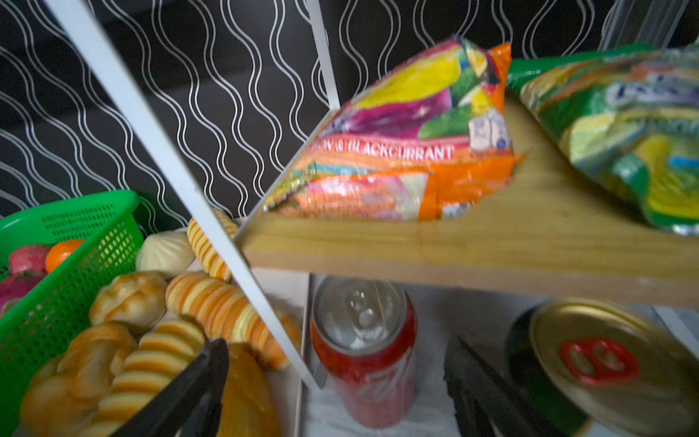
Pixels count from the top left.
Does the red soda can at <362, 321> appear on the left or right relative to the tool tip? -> Right
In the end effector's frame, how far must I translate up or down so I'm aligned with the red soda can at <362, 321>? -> Down by 2.1 centimetres
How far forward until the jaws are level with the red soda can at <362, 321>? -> 3.2 centimetres
